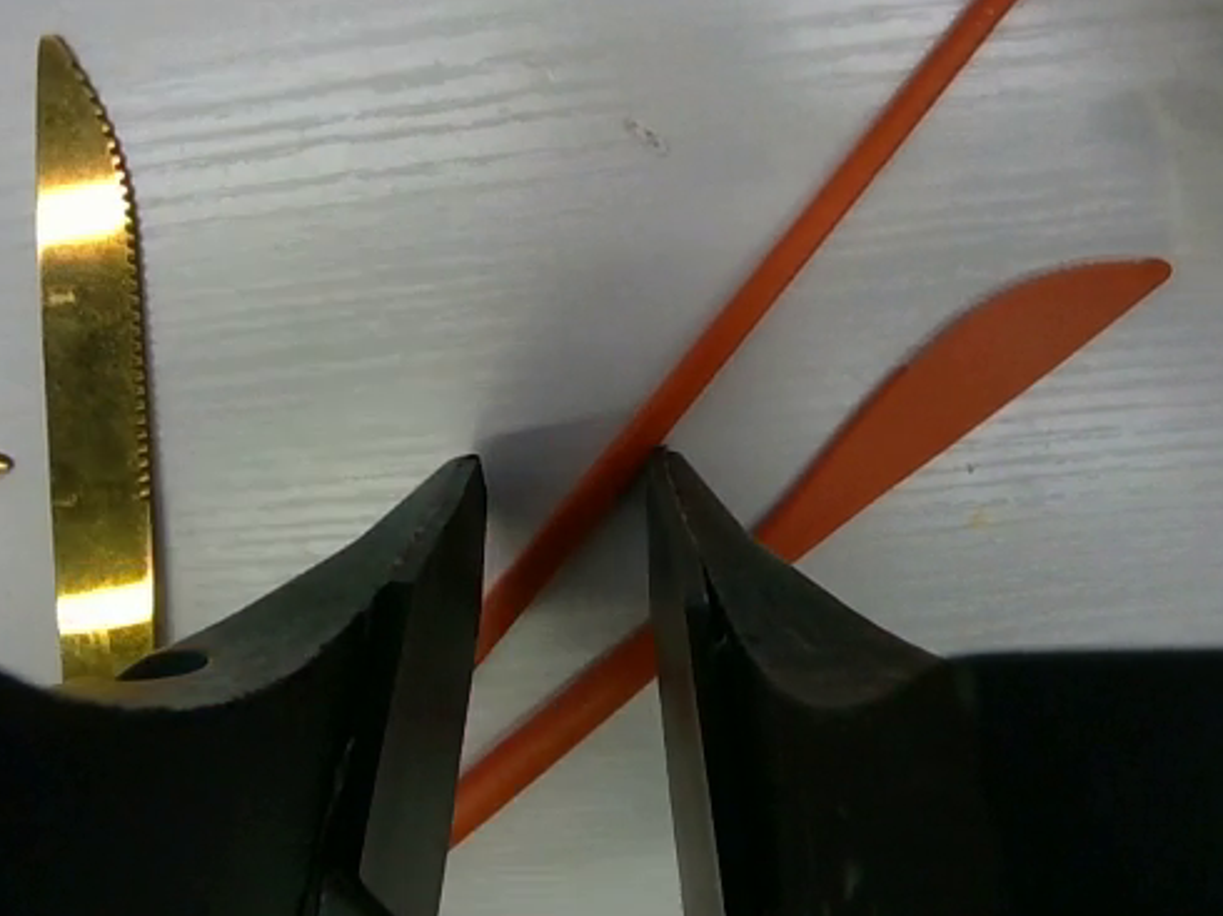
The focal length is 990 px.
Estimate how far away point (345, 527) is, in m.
0.157
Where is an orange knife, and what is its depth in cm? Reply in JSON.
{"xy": [969, 373], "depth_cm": 14.2}
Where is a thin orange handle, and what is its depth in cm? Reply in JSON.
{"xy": [794, 258], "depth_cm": 14.1}
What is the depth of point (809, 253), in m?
0.141
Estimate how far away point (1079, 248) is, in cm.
13.7
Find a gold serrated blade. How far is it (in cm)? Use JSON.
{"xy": [91, 348], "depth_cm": 15.2}
